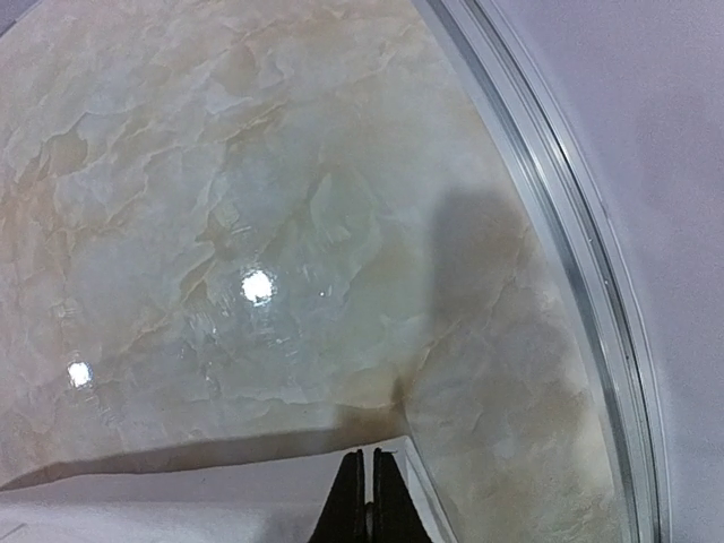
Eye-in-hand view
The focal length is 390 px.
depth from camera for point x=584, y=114 0.175 metres
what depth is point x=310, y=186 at 0.151 metres
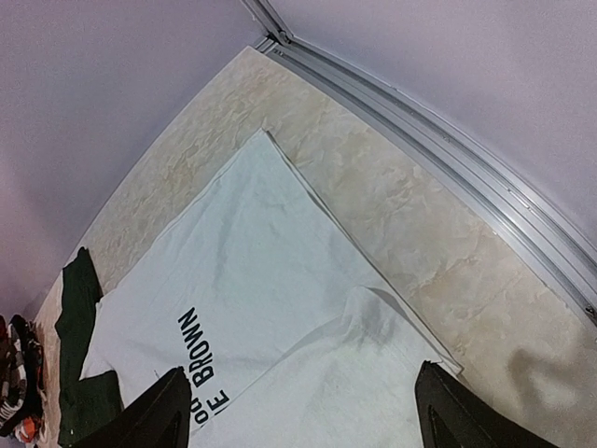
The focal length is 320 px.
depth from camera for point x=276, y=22 0.505 metres
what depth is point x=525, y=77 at 0.161 metres
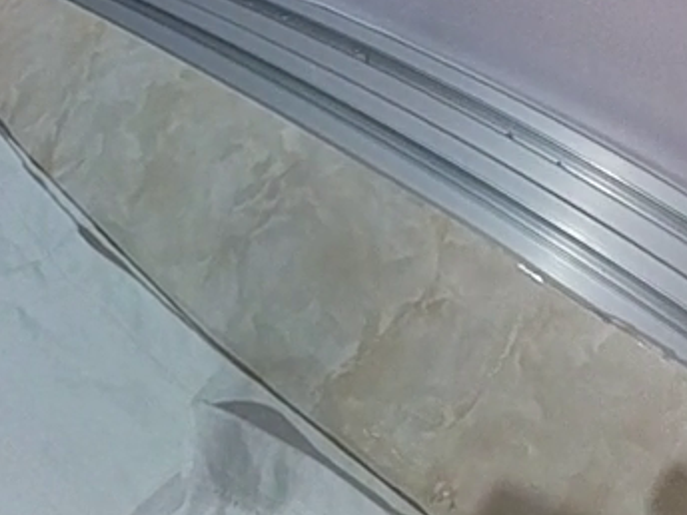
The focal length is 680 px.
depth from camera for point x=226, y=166 0.281 metres
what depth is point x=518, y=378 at 0.217 metres
